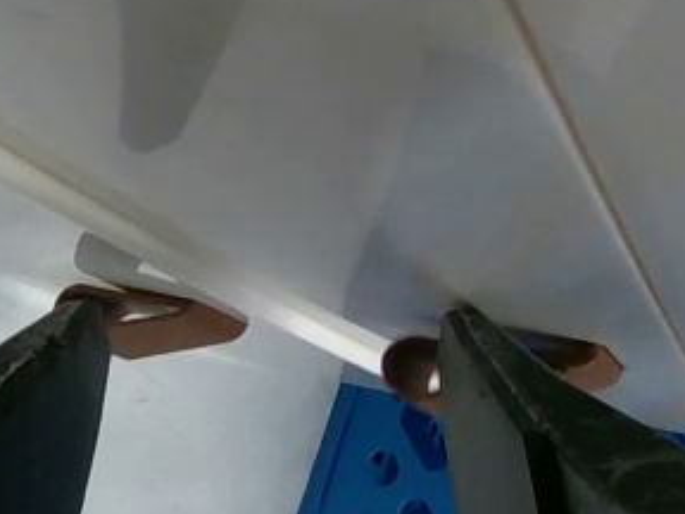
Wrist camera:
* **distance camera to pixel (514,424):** 9.7 centimetres
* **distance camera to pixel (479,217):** 10.4 centimetres
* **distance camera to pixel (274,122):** 9.2 centimetres
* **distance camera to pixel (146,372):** 26.7 centimetres
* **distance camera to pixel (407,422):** 35.7 centimetres
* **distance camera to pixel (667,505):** 7.3 centimetres
